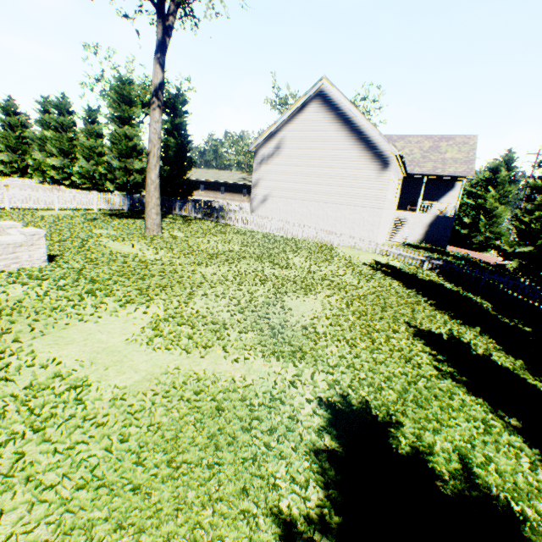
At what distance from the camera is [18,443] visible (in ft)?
9.57

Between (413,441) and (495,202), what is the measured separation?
126ft

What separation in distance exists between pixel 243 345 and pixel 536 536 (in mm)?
4470

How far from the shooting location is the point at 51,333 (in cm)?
476

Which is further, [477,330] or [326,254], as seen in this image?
[326,254]

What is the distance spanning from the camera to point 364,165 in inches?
698

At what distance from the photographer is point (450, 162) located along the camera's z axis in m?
24.7

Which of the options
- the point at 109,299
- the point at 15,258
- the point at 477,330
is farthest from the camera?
the point at 477,330

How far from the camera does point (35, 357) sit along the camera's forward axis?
407 centimetres

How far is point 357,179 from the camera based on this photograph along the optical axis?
59.3 feet

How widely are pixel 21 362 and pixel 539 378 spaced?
10787mm

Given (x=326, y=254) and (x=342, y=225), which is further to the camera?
(x=342, y=225)

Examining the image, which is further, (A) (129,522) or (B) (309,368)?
(B) (309,368)

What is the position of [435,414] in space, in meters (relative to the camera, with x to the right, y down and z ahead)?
(2.79, 2.43, 4.59)

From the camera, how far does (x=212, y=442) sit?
3312 mm

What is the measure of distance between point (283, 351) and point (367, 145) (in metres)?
16.6

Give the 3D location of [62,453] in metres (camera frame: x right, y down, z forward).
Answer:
(-2.22, 1.94, 2.88)

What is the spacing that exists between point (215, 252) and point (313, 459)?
9.36 metres

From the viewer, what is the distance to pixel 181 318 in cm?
587

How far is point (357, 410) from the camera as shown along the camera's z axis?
4.34 m

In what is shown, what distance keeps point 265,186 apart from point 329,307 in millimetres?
15636

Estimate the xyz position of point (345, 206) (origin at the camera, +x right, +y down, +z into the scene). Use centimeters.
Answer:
(514, -449, 1878)

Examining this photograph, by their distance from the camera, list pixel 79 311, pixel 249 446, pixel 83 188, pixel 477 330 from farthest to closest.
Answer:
pixel 83 188 > pixel 477 330 > pixel 79 311 > pixel 249 446
